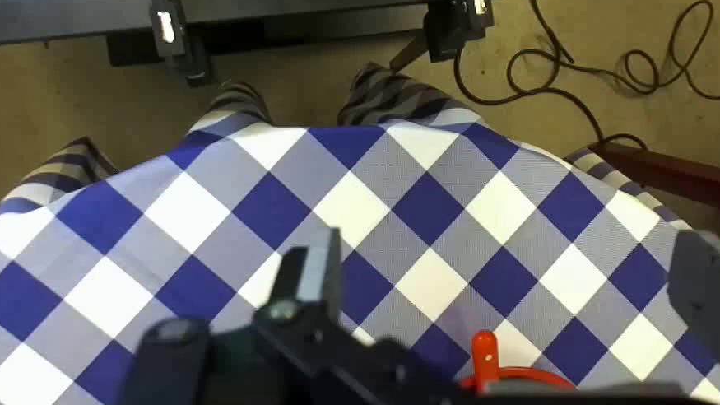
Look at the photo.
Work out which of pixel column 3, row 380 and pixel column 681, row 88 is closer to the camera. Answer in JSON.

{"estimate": "pixel column 3, row 380"}

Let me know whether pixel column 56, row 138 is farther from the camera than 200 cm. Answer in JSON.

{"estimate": false}

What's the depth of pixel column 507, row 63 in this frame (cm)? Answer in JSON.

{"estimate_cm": 124.9}

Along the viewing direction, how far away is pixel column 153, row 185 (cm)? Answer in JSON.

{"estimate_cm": 43.9}

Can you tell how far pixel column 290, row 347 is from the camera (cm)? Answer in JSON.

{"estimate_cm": 10.8}

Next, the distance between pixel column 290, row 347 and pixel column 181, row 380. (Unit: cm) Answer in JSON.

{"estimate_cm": 1.9}

